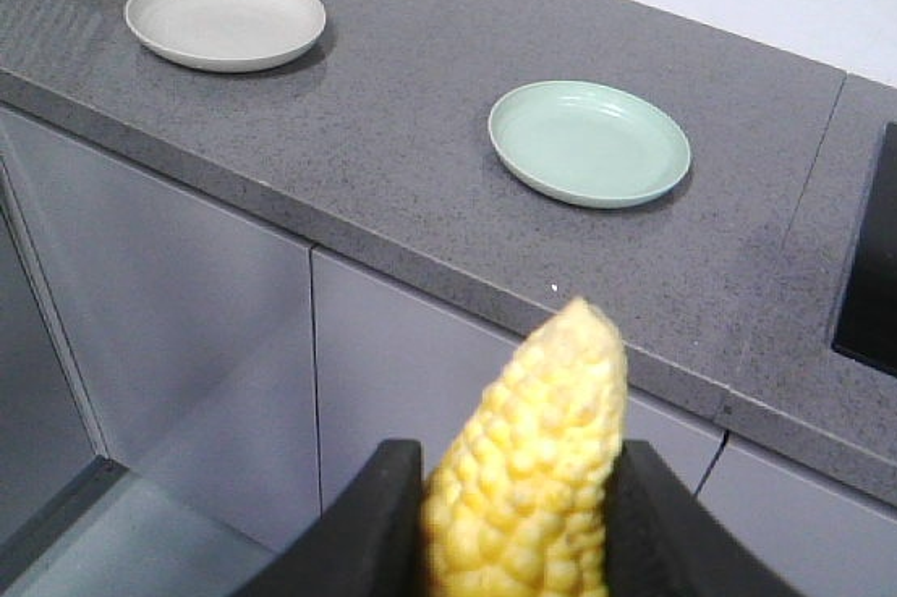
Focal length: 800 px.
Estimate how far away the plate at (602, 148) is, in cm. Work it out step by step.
Physical span ≈ 19.6 cm
Opposite edges: (492, 112), (684, 176)
Span in pixels = √((684 - 492)² + (176 - 112)²) = 202 px
Distance from the camera = focal length × physical span / span in pixels = 800 × 19.6 / 202 = 77.6 cm
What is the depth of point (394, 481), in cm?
10.2
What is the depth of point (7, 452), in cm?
112.6
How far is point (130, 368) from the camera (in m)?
1.058
